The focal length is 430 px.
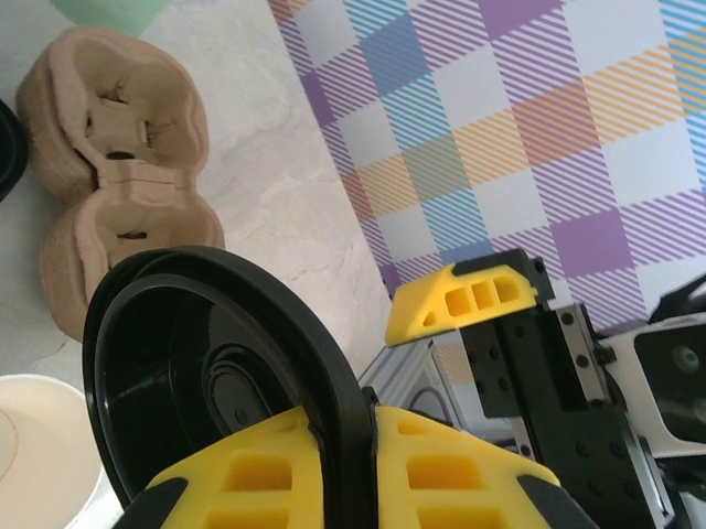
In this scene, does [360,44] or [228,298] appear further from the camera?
[360,44]

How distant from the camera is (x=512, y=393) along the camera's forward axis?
8.36 inches

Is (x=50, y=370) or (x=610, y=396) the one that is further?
(x=50, y=370)

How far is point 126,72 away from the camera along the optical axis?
1.034ft

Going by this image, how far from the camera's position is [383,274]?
2.608 feet

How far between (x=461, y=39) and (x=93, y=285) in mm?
551

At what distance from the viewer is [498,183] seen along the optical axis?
63.6 centimetres

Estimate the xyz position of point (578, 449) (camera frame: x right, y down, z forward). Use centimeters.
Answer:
(10.3, 8.2, 19.1)

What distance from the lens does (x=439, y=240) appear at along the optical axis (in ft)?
2.353

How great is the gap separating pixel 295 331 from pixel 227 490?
0.088 ft

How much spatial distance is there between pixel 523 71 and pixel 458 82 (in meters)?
0.087

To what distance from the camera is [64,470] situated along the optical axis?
24.6cm

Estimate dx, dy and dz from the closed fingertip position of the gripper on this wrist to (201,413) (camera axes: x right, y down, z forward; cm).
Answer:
(-4.2, 0.7, 3.0)

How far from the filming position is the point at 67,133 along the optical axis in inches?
10.44

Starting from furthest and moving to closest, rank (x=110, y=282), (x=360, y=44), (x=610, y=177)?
(x=360, y=44) → (x=610, y=177) → (x=110, y=282)

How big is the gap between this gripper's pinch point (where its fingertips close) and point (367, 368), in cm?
55.0

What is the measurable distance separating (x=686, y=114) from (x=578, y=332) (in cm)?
47.3

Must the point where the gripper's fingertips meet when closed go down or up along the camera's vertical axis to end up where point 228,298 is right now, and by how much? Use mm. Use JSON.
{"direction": "up", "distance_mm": 29}

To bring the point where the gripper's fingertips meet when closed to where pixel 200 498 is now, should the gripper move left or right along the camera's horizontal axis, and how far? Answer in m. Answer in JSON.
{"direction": "left", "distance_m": 0.020}

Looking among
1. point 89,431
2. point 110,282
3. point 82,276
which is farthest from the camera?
point 82,276

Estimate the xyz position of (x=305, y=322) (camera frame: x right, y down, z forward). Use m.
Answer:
(-0.007, 0.010, 0.076)

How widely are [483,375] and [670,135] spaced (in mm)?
482

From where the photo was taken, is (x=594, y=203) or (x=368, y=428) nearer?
(x=368, y=428)

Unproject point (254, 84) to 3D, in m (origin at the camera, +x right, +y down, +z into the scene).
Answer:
(-0.120, -0.236, 0.560)

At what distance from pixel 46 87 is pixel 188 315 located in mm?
252

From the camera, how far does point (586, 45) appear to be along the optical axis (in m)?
0.522

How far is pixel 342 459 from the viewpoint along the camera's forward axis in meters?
0.069
